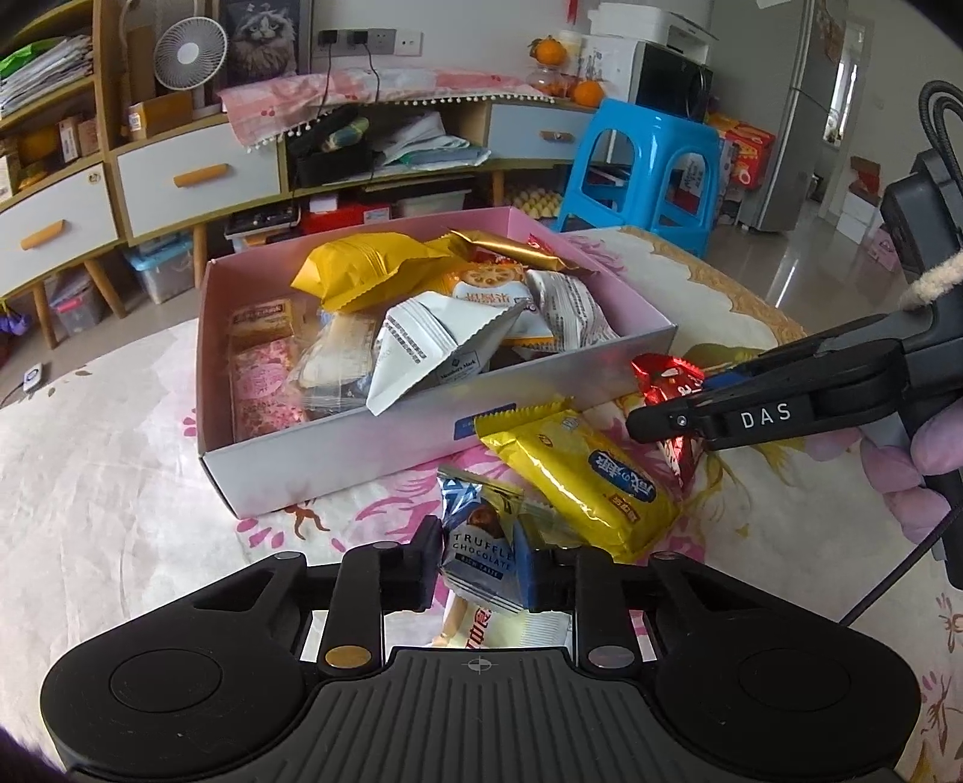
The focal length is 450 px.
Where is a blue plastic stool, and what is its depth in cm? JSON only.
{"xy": [638, 169], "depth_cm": 95.0}
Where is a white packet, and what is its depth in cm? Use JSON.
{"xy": [512, 627], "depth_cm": 13.5}
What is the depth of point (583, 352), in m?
0.210
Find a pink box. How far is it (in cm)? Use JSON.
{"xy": [337, 446], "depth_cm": 17.9}
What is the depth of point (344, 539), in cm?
18.4
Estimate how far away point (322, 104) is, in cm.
76.5
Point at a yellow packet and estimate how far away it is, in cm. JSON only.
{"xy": [584, 476], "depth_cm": 17.3}
